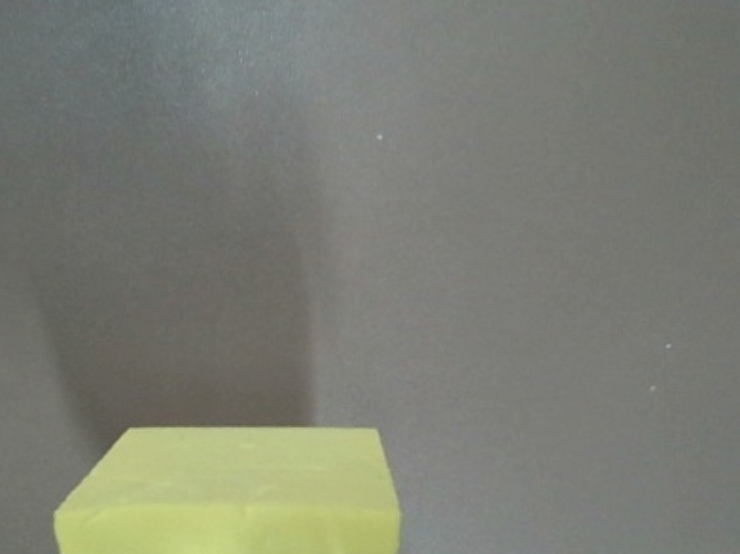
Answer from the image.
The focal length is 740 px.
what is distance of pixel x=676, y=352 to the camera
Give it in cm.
25.7 centimetres.
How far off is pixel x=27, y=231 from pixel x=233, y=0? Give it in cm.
9.3 centimetres.
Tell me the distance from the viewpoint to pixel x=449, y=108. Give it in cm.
23.9 centimetres.
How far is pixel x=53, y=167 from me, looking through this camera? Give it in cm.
21.6 centimetres.
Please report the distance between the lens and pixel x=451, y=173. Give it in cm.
24.0 centimetres.
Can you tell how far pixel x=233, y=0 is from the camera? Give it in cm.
22.5 centimetres.
